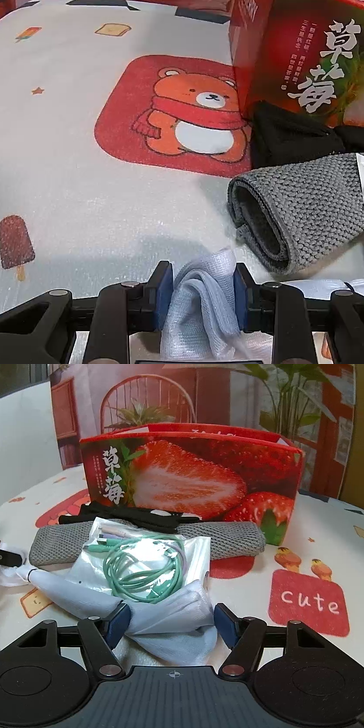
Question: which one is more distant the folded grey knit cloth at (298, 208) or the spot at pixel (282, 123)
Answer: The spot at pixel (282, 123).

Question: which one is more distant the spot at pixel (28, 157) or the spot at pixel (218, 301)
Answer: The spot at pixel (28, 157).

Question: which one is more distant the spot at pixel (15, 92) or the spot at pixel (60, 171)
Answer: The spot at pixel (15, 92).

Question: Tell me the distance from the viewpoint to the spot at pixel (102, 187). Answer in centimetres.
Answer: 20.1 centimeters.

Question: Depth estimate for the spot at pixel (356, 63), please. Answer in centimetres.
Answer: 21.6 centimeters.

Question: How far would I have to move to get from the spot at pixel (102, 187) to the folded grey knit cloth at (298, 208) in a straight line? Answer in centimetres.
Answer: 11.8 centimeters.

